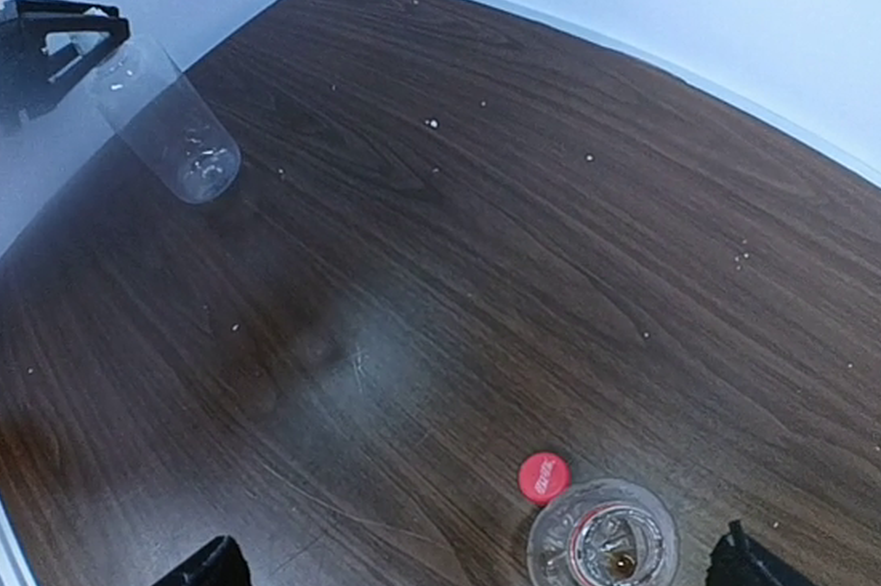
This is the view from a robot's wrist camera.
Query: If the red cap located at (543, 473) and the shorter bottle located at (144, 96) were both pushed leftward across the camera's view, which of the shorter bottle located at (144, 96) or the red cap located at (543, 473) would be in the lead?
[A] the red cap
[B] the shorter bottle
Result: [B]
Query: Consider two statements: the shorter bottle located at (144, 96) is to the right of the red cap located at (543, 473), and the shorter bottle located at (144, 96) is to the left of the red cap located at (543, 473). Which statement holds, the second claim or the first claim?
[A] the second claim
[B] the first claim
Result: [A]
